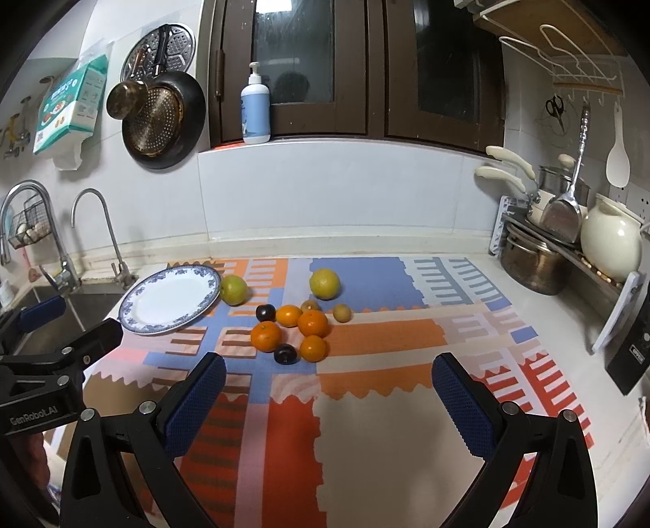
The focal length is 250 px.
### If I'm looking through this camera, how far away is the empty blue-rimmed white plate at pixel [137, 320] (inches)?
Roughly 13.2 inches

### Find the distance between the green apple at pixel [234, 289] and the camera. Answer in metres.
Roughly 0.374 metres

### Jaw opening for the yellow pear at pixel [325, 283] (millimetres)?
Roughly 49 millimetres

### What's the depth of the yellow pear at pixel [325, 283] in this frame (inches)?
Roughly 15.3 inches

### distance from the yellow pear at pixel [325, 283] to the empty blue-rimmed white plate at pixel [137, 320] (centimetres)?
Roughly 33.2 centimetres

